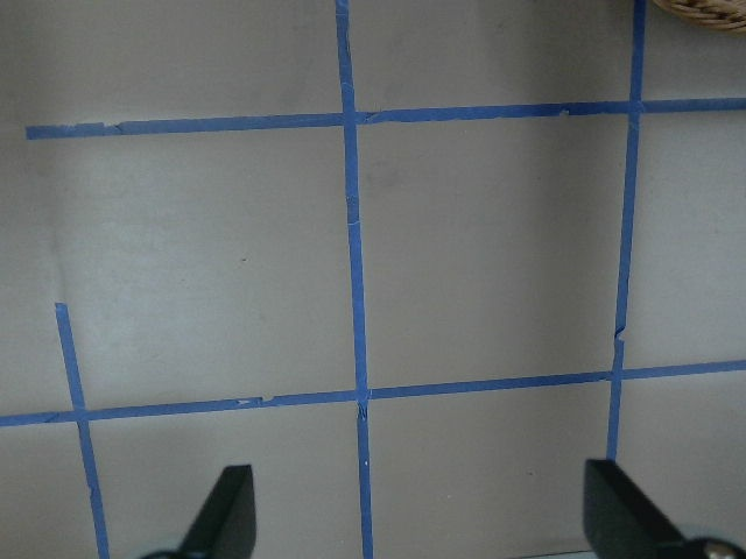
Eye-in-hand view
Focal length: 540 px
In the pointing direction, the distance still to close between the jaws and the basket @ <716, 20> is 22.7 centimeters.
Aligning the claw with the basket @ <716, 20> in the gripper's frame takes 21.6 centimeters right and 21.2 centimeters up.
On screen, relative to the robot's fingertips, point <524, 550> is lower.
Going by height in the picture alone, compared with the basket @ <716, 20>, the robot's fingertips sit lower.
